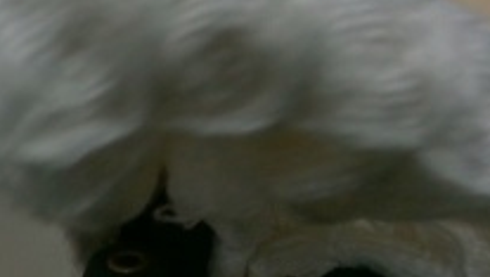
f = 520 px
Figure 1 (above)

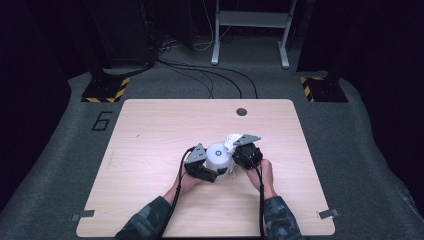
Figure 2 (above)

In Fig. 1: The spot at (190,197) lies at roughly 7.0 cm from the camera.
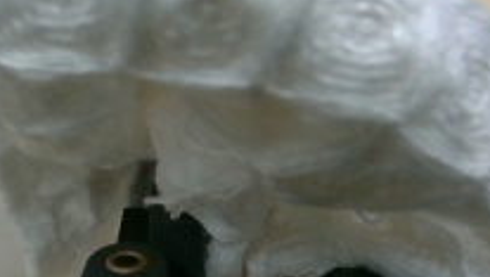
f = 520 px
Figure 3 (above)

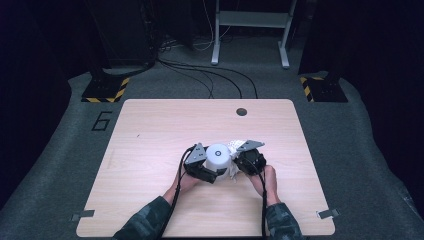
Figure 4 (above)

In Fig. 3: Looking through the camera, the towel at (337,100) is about 5.6 cm away.
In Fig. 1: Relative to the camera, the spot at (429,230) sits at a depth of 7.1 cm.
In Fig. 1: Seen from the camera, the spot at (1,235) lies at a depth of 16.4 cm.
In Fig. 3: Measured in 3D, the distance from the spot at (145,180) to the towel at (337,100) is 3.5 cm.
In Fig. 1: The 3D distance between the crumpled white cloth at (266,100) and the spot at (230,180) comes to 1.3 cm.
